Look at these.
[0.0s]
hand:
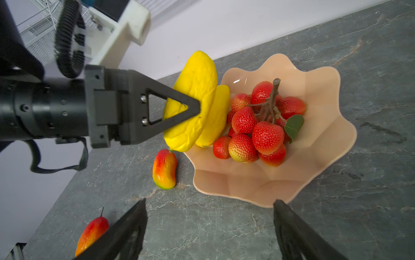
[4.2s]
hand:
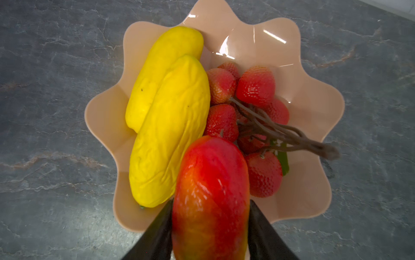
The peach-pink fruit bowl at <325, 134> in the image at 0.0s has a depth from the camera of 7.1 inches.
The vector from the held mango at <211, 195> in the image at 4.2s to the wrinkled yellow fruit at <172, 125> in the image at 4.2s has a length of 2.1 inches.
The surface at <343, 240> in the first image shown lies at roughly 6.1 inches from the camera.
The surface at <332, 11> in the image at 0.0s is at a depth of 14.2 inches.
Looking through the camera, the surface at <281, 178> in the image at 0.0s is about 7.5 inches away.
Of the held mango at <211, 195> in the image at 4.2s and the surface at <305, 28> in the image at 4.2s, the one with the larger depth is the surface at <305, 28> in the image at 4.2s.
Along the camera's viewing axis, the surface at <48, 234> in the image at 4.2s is 7.0 inches out.
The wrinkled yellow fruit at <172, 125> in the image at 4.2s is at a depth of 4.1 inches.
